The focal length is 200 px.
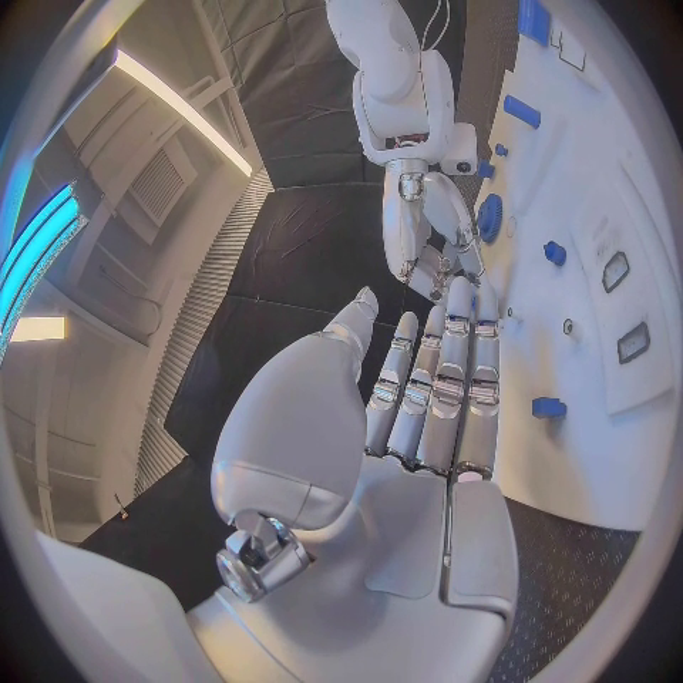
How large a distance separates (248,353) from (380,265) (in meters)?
0.682

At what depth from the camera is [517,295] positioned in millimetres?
152

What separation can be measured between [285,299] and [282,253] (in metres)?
0.240

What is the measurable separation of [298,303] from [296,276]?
0.124 metres

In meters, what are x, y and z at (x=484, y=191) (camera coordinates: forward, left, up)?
(0.234, -0.230, 0.201)

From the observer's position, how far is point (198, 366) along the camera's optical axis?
3.014 feet

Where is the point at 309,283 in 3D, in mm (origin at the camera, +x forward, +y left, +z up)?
(863, 162, 216)

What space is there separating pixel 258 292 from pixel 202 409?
56.9cm

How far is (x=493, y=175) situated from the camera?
19.6 centimetres

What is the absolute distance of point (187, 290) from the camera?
4.152ft

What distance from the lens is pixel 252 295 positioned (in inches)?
37.68

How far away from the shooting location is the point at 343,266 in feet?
2.757

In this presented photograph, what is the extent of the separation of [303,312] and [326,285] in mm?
138

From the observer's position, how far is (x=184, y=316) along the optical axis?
3.871ft

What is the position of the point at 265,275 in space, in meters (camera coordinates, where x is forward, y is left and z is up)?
(0.966, 0.424, 0.290)

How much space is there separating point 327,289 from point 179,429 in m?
1.021

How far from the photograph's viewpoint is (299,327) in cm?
82.2

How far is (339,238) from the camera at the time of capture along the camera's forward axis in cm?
88.9
